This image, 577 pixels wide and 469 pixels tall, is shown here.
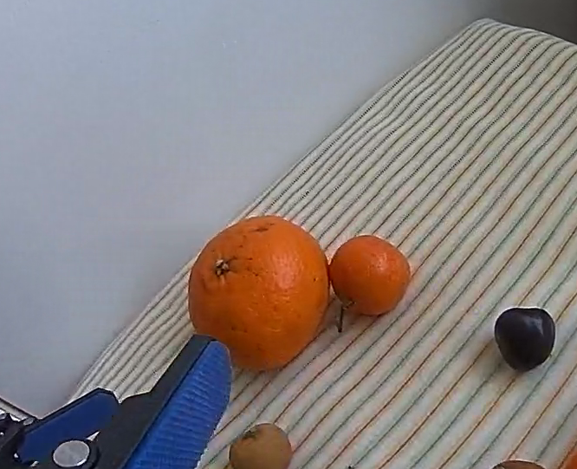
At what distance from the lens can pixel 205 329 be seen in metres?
0.24

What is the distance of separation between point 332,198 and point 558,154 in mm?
128

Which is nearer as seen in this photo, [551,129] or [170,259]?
[551,129]

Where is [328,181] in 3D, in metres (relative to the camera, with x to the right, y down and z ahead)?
(0.024, -0.031, 0.316)

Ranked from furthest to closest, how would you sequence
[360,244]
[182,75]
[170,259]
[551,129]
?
[170,259], [182,75], [551,129], [360,244]

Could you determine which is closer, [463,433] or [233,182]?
[463,433]

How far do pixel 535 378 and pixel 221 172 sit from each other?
0.22 meters

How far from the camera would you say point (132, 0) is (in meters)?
0.25

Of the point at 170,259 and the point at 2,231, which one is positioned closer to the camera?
the point at 2,231

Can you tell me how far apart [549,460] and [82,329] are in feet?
0.92

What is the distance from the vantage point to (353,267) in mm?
232

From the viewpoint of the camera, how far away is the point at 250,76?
1.013ft

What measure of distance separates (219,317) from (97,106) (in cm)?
13.3

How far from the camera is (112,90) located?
0.27 m

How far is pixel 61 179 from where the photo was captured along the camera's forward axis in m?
0.28

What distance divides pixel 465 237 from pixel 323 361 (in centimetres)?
9.0

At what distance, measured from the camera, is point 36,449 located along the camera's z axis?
21.8 centimetres

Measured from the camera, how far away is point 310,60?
323 mm

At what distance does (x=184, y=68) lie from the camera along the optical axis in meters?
0.29

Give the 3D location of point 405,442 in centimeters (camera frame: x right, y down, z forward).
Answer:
(4.3, 8.4, 19.9)

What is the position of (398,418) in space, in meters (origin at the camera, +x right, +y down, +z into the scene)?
(0.042, 0.076, 0.207)

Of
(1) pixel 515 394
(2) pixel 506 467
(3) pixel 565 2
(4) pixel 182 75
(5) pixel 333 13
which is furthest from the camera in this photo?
(3) pixel 565 2

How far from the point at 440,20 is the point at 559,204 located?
0.631 ft
